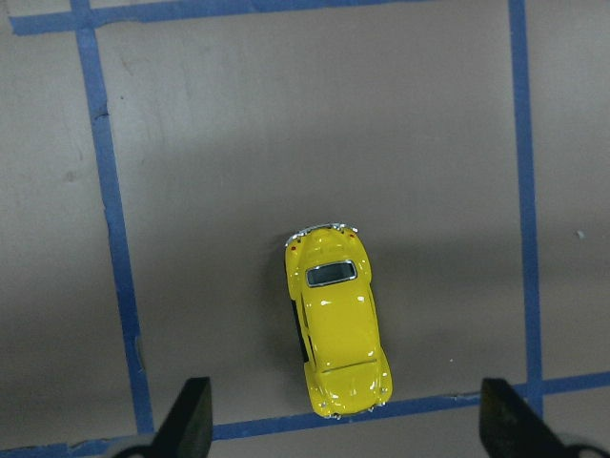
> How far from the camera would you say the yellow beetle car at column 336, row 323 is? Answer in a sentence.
The depth is 228 mm.
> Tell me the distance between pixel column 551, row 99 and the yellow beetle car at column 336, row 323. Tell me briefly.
180 mm or so.
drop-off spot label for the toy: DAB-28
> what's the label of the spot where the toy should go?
DAB-28
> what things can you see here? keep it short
a yellow toy car, blue tape lines, dark gripper tips, a grey surface
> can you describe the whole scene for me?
a yellow toy car sits on a scuffed grey surface, seen from above. blue tape marks out a box around it, with one end of the car reaching the tape line at the bottom. two dark gripper tips poke in at the bottom edge of the photo.
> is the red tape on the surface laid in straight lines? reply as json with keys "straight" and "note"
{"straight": true, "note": "the tape is blue, not red"}
